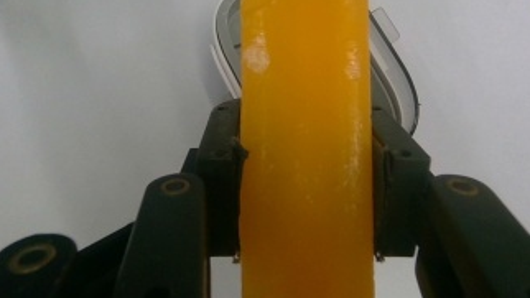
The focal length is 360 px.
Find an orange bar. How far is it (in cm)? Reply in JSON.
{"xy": [306, 195], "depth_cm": 8.1}
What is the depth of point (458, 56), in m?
0.253
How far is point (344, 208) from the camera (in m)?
0.081
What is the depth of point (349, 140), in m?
0.082
